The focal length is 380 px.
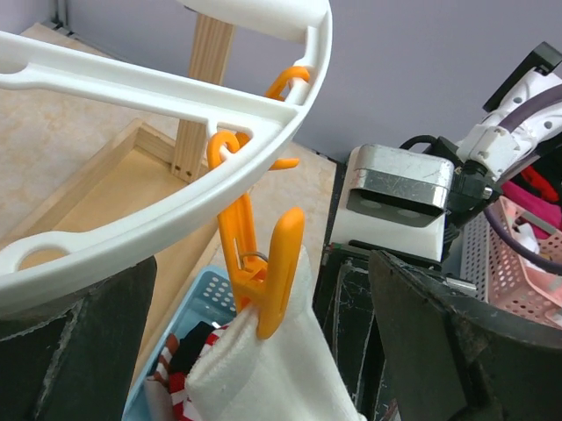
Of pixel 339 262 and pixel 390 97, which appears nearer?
pixel 339 262

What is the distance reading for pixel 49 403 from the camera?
2.83 inches

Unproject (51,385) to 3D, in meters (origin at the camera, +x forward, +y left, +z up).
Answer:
(0.072, 0.046, -0.035)

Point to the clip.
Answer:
(267,273)

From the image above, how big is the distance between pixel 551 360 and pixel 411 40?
758mm

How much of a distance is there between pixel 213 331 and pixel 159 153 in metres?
0.330

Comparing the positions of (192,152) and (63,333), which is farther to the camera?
(192,152)

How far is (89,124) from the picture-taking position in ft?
2.171

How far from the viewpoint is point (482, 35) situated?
676 mm

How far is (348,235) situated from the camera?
0.681 feet

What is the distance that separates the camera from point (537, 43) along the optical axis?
667 millimetres

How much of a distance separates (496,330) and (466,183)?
116mm

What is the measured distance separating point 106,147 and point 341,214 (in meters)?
0.505

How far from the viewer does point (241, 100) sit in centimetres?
13.5

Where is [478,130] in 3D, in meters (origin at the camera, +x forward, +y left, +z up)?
(0.185, -0.094, 0.038)

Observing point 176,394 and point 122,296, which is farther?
point 176,394

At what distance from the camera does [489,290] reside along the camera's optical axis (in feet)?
2.268

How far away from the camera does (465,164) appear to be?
0.182 m
